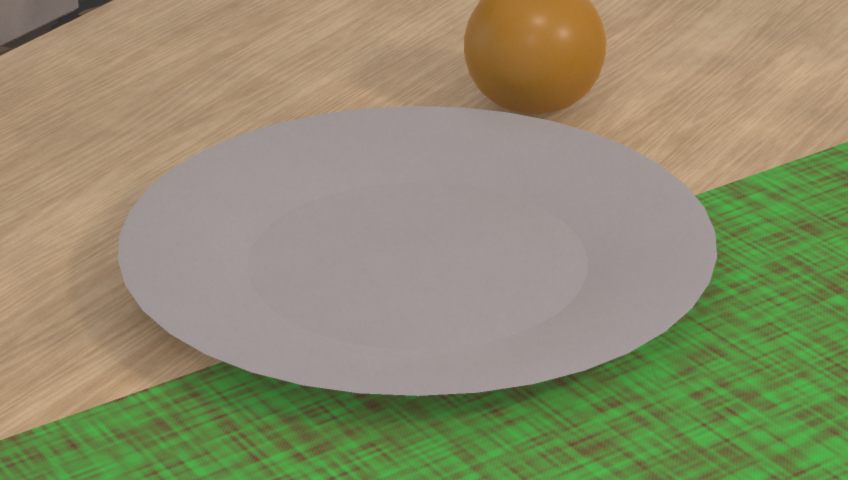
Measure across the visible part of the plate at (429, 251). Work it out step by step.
True span ≈ 24.5 cm
Edges: (118, 251), (716, 251)
Span in pixels = 716 - 118 = 598 px
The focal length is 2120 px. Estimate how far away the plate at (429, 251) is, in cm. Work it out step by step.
Distance from the camera = focal length · true span / span in pixels = 2120 · 24.5 / 598 = 86.9 cm
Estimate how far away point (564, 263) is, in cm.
88.5
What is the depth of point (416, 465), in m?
0.764
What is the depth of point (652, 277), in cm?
85.8
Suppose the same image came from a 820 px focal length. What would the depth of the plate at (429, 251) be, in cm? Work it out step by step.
Distance from the camera = focal length · true span / span in pixels = 820 · 24.5 / 598 = 33.6 cm
